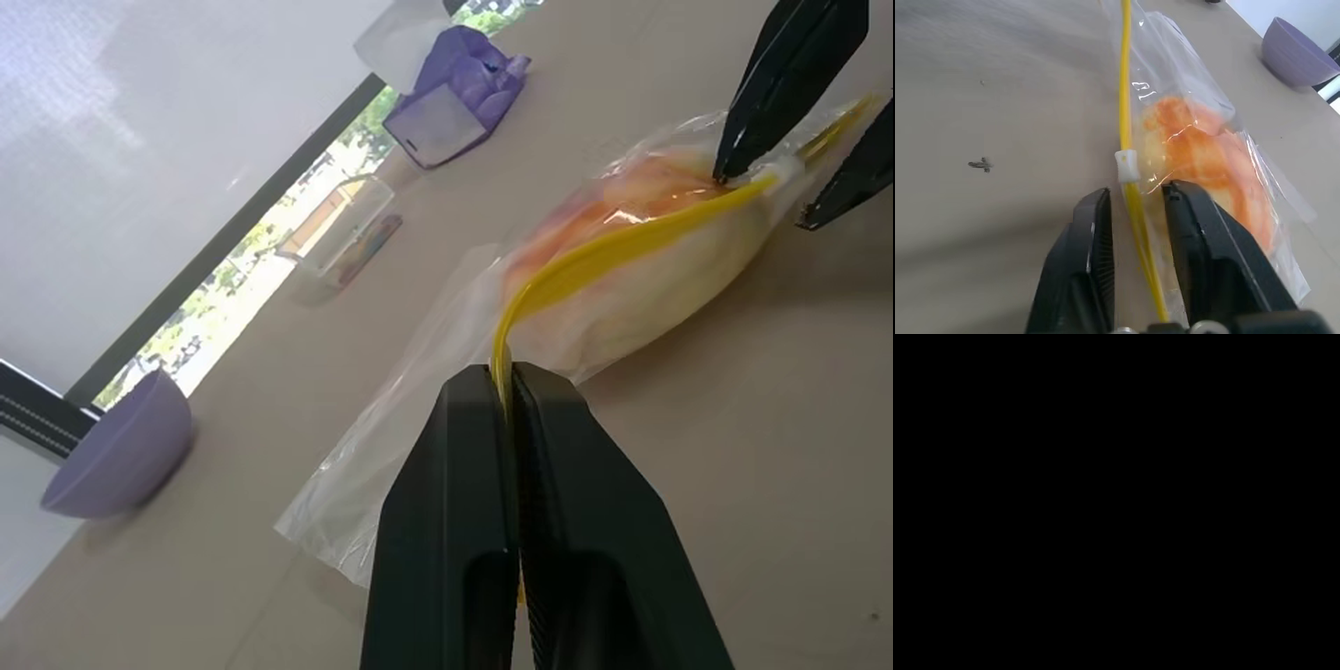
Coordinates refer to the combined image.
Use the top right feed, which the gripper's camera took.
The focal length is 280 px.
Tell me how far into the scene the orange snack at 1201,150 sits, measured from the camera.
A) 6.3cm
B) 11.3cm
C) 2.0cm
D) 3.5cm
Answer: B)
Find the real distance, not the image one, between the orange snack at 1201,150 and the spot at 919,307.
A) 5.1cm
B) 10.9cm
C) 23.4cm
Answer: B)
Find the distance between the spot at 1090,158 and the spot at 913,25.
A) 4.1cm
B) 6.6cm
C) 10.8cm
D) 17.6cm
Answer: C)
Compute the depth of the spot at 913,25 in camera coordinates.
A) 13.2cm
B) 26.0cm
C) 18.5cm
D) 9.4cm
Answer: A)
